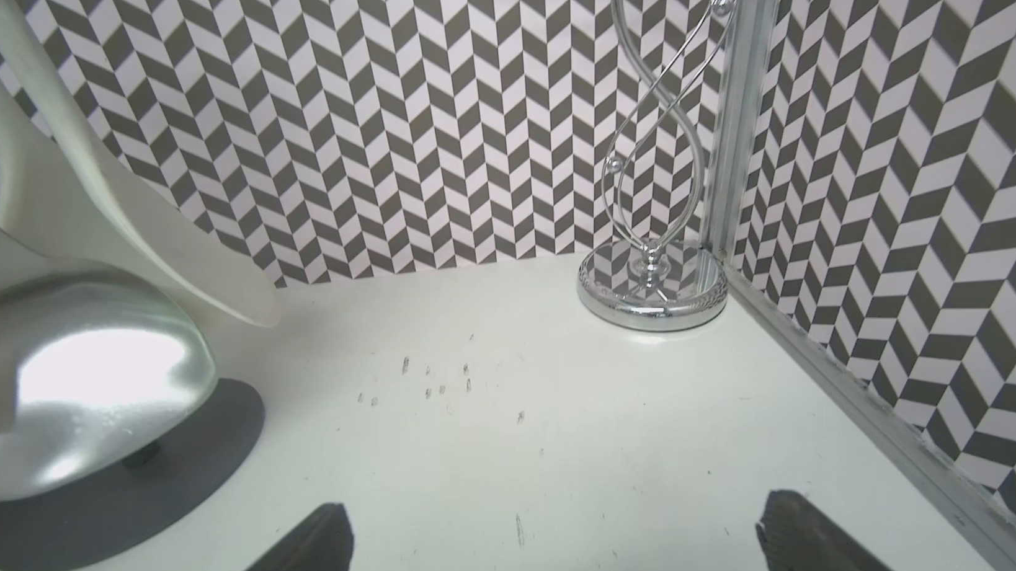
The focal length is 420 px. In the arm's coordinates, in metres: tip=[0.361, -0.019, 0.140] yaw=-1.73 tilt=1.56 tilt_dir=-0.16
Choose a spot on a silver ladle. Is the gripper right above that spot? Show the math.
Silver ladle: at (90, 379)
Spot straight below the gripper: below the picture
Error right in the picture: about -0.218 m
Error up in the picture: about 0.099 m
Picture right, in the arm's axes = (cos(yaw), sin(yaw)) = (cos(-1.73), sin(-1.73)) = (-0.159, -0.987)
Picture up, in the arm's axes = (-sin(yaw), cos(yaw)) = (0.987, -0.159)
Move = error right * picture right + error up * picture up = -0.218 * (-0.159, -0.987) + 0.099 * (0.987, -0.159) = (0.132, 0.199) m
New position = tip + move = (0.361, -0.019) + (0.132, 0.199) = (0.493, 0.180) m
Distance to move = sqrt(0.132^2 + 0.199^2) = 0.239 m
Lined up (within 0.02 m)? 0.239 >= 0.02, so no
